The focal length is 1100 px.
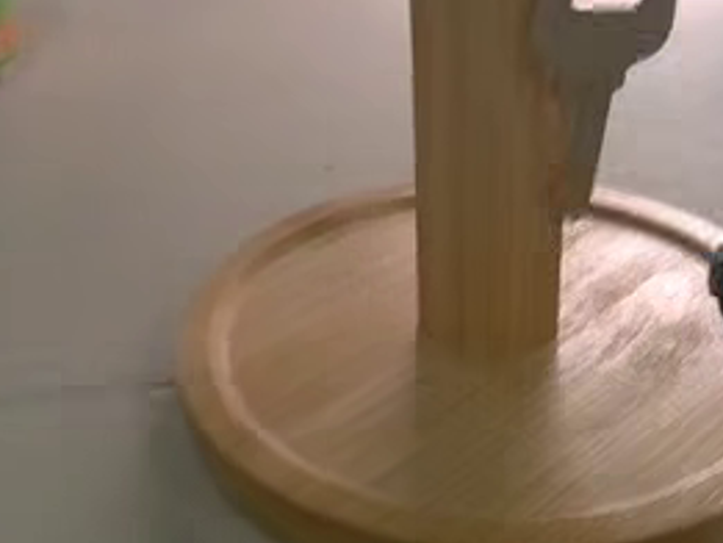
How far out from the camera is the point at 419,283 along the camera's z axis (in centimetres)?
21.9

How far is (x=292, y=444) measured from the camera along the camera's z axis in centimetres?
18.8

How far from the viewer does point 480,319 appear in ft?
0.69

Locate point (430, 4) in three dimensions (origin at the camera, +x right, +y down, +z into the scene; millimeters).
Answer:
(12, -46, 188)

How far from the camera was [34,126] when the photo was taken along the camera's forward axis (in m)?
0.38

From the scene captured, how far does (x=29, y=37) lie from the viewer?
45.9 cm

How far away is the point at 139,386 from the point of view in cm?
22.9

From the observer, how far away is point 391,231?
258 millimetres

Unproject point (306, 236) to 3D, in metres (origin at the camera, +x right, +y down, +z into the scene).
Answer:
(-0.013, -0.008, 0.255)

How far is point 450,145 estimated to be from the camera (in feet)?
0.65

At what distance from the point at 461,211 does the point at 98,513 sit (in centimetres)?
8.5

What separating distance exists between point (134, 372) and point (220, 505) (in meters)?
0.05

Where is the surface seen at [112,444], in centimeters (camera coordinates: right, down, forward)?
(-4.8, 3.3, 21.1)

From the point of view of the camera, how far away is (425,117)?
0.20 meters

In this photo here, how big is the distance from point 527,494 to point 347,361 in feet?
0.15
